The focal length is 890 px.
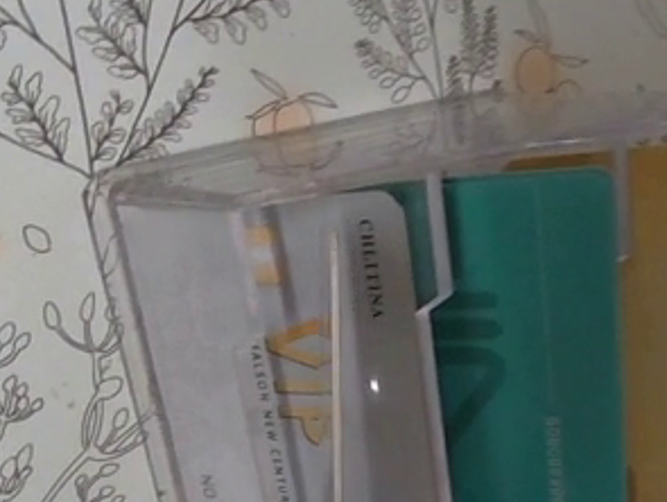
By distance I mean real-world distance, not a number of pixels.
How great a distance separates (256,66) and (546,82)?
0.230 ft

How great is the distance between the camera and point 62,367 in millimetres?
180

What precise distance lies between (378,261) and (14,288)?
0.242 ft

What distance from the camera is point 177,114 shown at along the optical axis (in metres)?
0.180

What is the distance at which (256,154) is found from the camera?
18.5cm

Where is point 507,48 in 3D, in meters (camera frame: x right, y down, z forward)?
(0.039, -0.045, 0.205)

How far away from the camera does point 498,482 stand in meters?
0.176

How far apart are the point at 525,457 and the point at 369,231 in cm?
5.7

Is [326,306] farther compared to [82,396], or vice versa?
[82,396]

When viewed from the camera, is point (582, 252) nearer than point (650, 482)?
Yes

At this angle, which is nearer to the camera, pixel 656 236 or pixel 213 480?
pixel 656 236

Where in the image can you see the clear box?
[186,243]

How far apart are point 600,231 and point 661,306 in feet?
0.088

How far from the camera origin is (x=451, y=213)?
0.529ft

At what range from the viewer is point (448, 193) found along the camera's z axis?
6.32 inches

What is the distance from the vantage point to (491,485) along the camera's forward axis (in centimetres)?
17.7

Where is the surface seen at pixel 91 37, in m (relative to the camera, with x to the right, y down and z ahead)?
(-0.046, -0.040, 0.171)

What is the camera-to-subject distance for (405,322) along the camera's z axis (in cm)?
15.5
